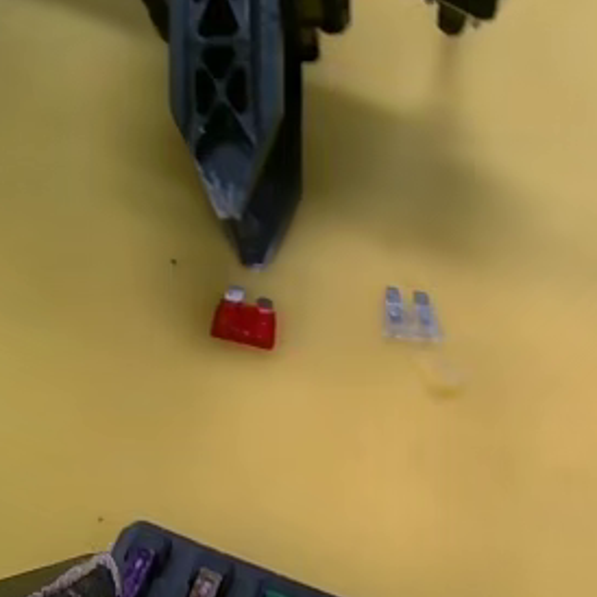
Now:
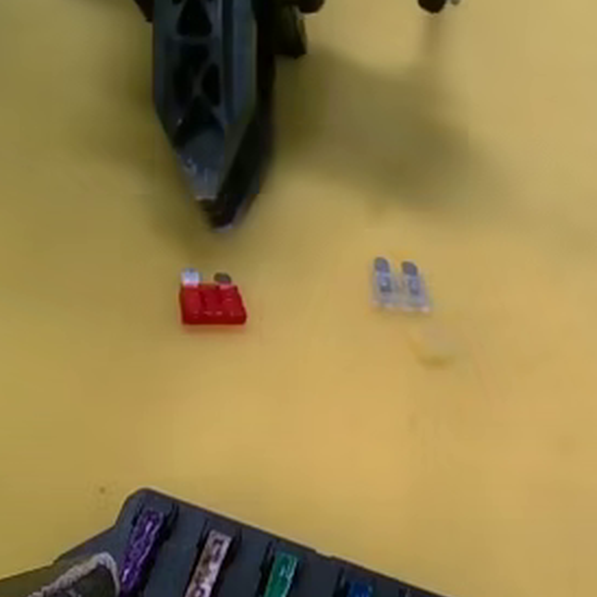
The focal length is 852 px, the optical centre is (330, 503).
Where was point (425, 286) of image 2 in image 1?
[437, 316]
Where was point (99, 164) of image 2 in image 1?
[113, 191]
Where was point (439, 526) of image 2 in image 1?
[440, 563]
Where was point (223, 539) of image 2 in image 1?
[213, 577]
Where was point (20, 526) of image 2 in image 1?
[19, 554]
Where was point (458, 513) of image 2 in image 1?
[461, 550]
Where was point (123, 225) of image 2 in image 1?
[134, 253]
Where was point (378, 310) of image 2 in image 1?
[387, 340]
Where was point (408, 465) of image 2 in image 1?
[412, 500]
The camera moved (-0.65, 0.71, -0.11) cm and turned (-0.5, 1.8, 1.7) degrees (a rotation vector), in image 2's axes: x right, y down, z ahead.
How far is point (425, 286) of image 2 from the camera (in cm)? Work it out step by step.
In image 1: (437, 316)
Lens distortion: small
Without the rotation = (437, 316) rotated by (0.5, -1.8, -1.7) degrees = (404, 306)
Disparity in x = 404 - 425 = -21 px
Pixels from centre = 404 - 330 = 74 px
Depth = (focal length × move right - pixels from centre × move ahead) / disparity = (852 × (-0.65) - 74 × (-0.11)) / (-21) = (-553.8 - (-8.14)) / (-21) = -545.66 / (-21) = 26.0 cm
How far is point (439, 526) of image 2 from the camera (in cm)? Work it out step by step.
In image 1: (440, 563)
Lens distortion: small
Without the rotation = (440, 563) rotated by (0.5, -1.8, -1.7) degrees = (414, 552)
Disparity in y = 552 - 526 = 26 px
Pixels from centre = 552 - 503 = 49 px
Depth = (focal length × move down - pixels from centre × move ahead) / disparity = (852 × 0.71 - 49 × (-0.11)) / 26 = (604.92 - (-5.39)) / 26 = 610.31 / 26 = 23.5 cm
